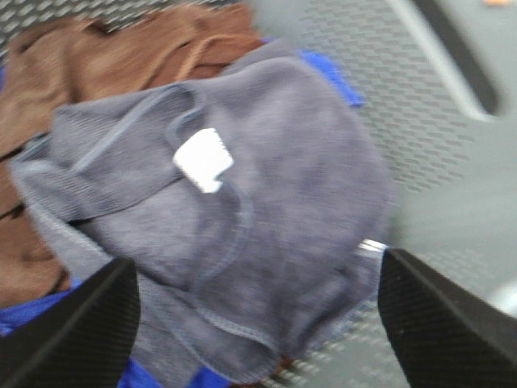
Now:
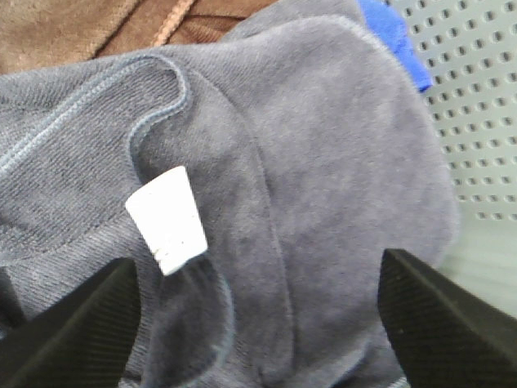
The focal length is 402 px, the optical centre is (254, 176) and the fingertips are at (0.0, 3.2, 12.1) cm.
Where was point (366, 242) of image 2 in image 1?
[329, 202]
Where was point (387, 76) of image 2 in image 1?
[325, 91]
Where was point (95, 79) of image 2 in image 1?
[145, 100]
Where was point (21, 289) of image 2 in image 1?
[107, 233]
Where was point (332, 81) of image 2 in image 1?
[289, 96]
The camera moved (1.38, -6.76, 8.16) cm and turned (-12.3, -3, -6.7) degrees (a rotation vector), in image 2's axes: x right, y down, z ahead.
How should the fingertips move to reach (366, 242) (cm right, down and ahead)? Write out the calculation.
Match in image 1: (329, 202)
Lens distortion: small
Without the rotation = (329, 202) rotated by (12.3, 3, 6.7) degrees = (353, 125)
Shift in y = 125 - 242 = -117 px
Pixels from centre = 125 - 176 = -51 px
Depth = (focal length × move down - pixels from centre × move ahead) / shift = (402 × (-6.76) - (-51) × 8.16) / (-117) = (-2717.52 - (-416.16)) / (-117) = -2301.36 / (-117) = 19.7 cm
Right of the camera = (x - centre x) × depth / focal length = (366 - 254) × 19.7 / 402 = 5.5 cm
Down from the camera = (y - centre y) × depth / focal length = (242 - 176) × 19.7 / 402 = 3.2 cm
From the fingertips = (right, down, depth) - fingertips = (5.5, 3.2, 19.7) - (0.0, 3.2, 12.1) = (5.5, 0.0, 7.6) cm
Would the fingertips close on that exact spot? no
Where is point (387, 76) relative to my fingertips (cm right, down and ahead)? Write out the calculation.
Match in image 1: (325, 91)
Lens distortion: small
Without the rotation = (325, 91) rotated by (12.3, 3, 6.7) degrees = (368, 5)
Shift in y = 5 - 76 = -71 px
Pixels from centre = 5 - 176 = -171 px
Depth = (focal length × move down - pixels from centre × move ahead) / shift = (402 × (-6.76) - (-171) × 8.16) / (-71) = (-2717.52 - (-1395.36)) / (-71) = -1322.16 / (-71) = 18.6 cm
Right of the camera = (x - centre x) × depth / focal length = (387 - 254) × 18.6 / 402 = 6.2 cm
Down from the camera = (y - centre y) × depth / focal length = (76 - 176) × 18.6 / 402 = -4.6 cm
From the fingertips = (right, down, depth) - fingertips = (6.2, -4.6, 18.6) - (0.0, 3.2, 12.1) = (6.2, -7.8, 6.5) cm
Would the fingertips close on that exact spot? no
